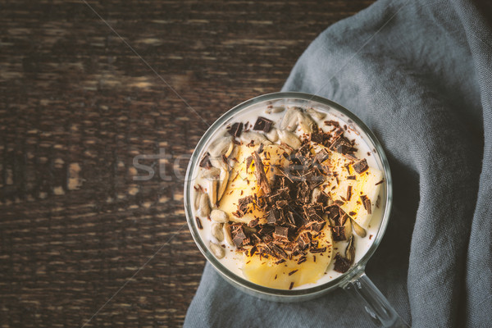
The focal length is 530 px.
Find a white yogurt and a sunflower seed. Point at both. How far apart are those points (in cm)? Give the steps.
White yogurt: pixel (338, 246), depth ~ 22.2 cm
Sunflower seed: pixel (222, 183), depth ~ 22.5 cm
Gap across the image ~ 5.5 cm
Depth gap = 22.5 - 22.2 = 0.3 cm
Total distance = sqrt(gap across the image**2 + depth gap**2) = sqrt(5.5**2 + 0.3**2) = 5.5 cm
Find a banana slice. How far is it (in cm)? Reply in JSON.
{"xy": [290, 266], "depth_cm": 21.8}
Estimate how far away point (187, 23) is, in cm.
27.9
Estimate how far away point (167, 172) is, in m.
0.270
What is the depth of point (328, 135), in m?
0.233
